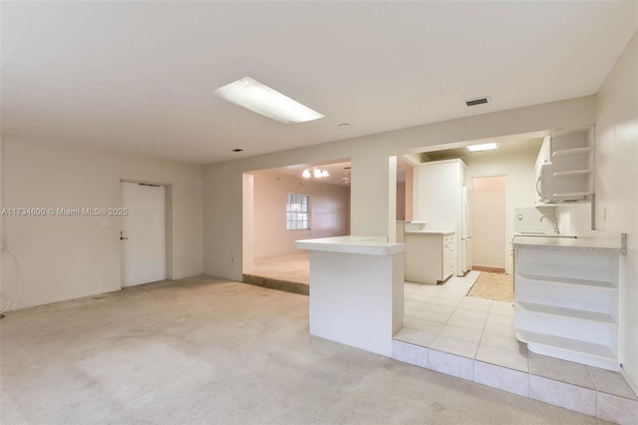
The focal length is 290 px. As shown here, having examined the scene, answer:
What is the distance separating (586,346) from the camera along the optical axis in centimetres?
224

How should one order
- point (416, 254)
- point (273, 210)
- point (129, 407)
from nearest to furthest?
point (129, 407), point (416, 254), point (273, 210)

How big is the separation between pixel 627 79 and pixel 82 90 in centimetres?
431

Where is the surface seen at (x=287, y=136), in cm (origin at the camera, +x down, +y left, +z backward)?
(-110, 45, -413)

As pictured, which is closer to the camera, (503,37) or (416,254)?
(503,37)

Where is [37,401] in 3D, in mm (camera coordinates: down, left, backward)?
(1320, 1967, -2006)

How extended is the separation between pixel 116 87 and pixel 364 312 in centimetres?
308

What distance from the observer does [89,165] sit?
4.73 metres

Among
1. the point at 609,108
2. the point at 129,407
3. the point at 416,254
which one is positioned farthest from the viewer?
the point at 416,254

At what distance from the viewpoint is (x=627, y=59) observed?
1947 mm

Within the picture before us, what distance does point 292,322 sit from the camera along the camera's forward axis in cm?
350

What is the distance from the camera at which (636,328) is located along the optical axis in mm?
1842

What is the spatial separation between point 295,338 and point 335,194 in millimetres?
8091

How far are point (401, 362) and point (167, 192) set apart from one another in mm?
5375

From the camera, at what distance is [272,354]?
8.83 feet

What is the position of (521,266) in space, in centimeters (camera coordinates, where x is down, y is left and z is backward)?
(51, -190, -270)

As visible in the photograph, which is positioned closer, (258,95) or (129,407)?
(129,407)

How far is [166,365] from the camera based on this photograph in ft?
8.20

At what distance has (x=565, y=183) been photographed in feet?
9.86

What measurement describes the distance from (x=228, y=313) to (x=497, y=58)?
3.92 metres

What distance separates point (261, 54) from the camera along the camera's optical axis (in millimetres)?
2051

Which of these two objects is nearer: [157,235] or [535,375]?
[535,375]

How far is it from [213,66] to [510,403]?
3.27 m
